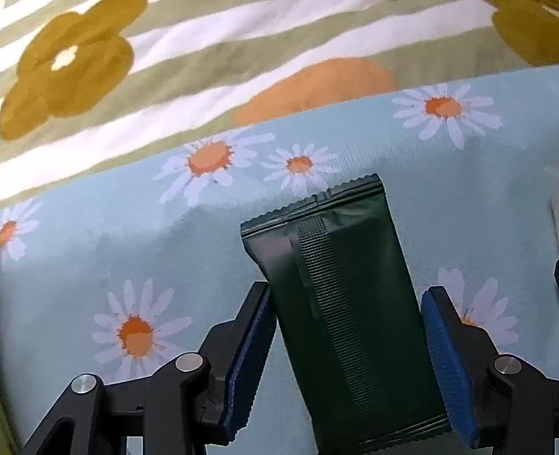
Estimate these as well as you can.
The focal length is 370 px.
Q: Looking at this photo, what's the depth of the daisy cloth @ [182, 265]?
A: It's about 6.8 inches away.
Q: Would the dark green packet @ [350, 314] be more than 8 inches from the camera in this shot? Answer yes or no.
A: no
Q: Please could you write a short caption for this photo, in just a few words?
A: Gripper around a dark packet on floral fabric
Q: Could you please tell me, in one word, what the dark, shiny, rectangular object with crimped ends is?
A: Packet
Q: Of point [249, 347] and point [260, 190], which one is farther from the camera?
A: I think point [260, 190].
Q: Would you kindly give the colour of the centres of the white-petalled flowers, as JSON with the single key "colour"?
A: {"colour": "orange"}
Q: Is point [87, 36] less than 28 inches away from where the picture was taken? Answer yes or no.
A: yes
